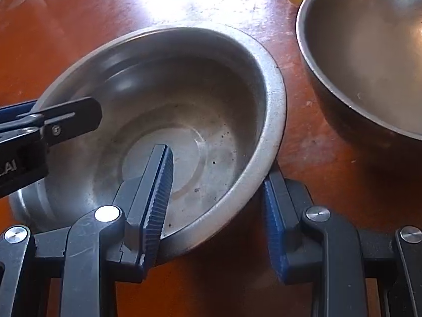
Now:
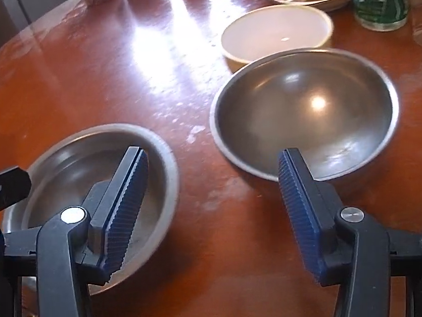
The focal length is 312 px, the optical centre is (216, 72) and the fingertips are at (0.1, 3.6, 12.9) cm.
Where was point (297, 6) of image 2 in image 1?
out of view
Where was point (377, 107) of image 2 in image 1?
out of view
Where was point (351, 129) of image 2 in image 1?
out of view
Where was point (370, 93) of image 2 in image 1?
out of view
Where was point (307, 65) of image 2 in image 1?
out of view
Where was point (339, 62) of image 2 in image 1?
out of view
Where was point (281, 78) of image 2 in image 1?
out of view
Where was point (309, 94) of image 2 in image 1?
[414, 19]
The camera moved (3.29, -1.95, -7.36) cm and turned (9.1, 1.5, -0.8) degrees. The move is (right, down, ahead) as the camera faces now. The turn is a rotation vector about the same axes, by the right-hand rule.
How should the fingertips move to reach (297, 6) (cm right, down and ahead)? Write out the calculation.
In image 1: out of view, so can't triangulate
Depth ≈ 32.6 cm
Right of the camera ≈ 8.8 cm
Down from the camera ≈ -7.2 cm
From the fingertips = (right, down, depth) - fingertips = (8.8, -7.2, 32.6) - (0.1, 3.6, 12.9) = (8.7, -10.8, 19.7) cm
Is that point where the fingertips would close? no
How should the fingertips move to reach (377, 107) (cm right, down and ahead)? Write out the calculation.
In image 1: out of view, so can't triangulate
Depth ≈ 17.9 cm
Right of the camera ≈ 10.3 cm
Down from the camera ≈ 2.2 cm
From the fingertips = (right, down, depth) - fingertips = (10.3, 2.2, 17.9) - (0.1, 3.6, 12.9) = (10.2, -1.4, 5.0) cm
Is that point where the fingertips would close? no
